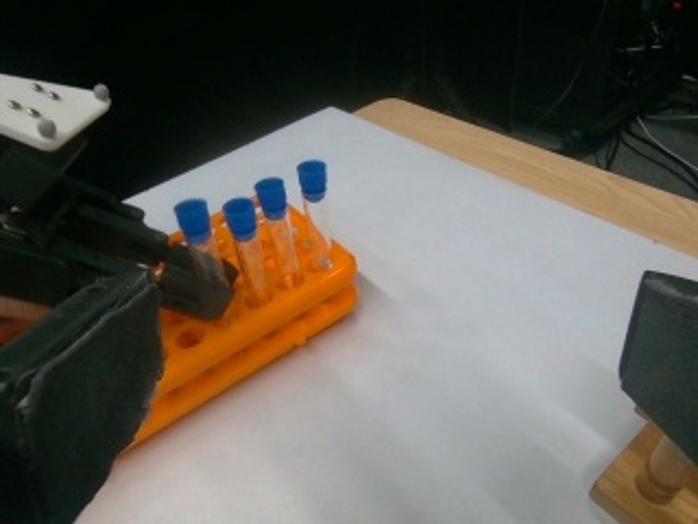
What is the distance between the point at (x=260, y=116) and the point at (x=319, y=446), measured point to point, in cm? 111.8 centimetres.
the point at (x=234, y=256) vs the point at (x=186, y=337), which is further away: The point at (x=234, y=256).
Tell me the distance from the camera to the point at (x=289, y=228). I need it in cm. 27.0 centimetres.
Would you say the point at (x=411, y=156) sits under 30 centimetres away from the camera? No.
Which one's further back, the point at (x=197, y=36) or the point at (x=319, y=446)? The point at (x=197, y=36).
